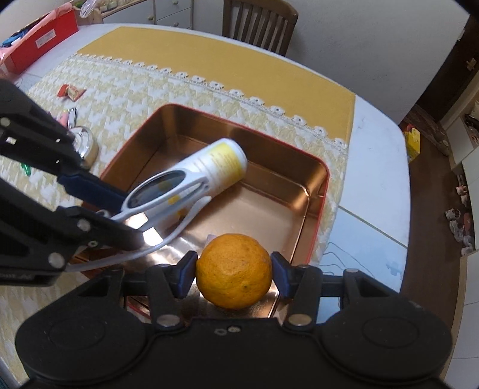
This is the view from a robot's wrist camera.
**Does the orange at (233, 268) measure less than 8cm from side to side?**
Yes.

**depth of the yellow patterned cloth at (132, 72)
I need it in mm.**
It's about 321mm away.

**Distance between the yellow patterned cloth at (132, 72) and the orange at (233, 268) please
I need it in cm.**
Close to 38.9cm.

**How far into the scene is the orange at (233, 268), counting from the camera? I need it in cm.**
I'd say 11.8cm.

